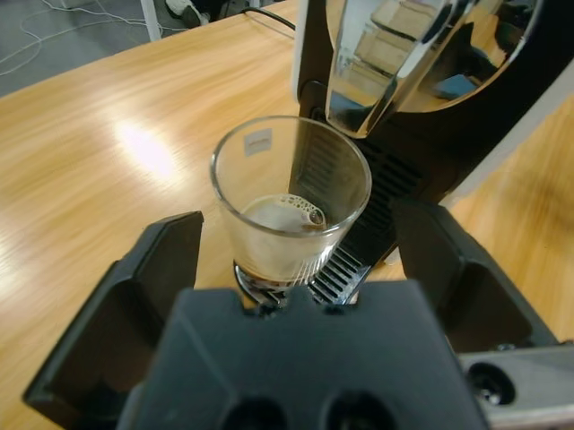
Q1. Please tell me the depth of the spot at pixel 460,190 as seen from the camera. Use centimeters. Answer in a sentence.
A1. Relative to the camera, the spot at pixel 460,190 sits at a depth of 11.9 cm.

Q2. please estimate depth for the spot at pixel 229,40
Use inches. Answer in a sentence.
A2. The spot at pixel 229,40 appears at a camera distance of 15.1 in.

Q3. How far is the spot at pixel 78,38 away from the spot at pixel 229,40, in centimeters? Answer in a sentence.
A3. Going straight from the spot at pixel 78,38 to the spot at pixel 229,40 covers 212.1 cm.

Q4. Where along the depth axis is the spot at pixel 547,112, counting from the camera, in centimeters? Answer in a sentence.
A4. The z-distance from the camera to the spot at pixel 547,112 is 8.1 cm.

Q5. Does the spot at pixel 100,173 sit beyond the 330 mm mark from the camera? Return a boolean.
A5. false

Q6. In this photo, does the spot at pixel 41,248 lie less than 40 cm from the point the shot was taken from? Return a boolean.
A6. true

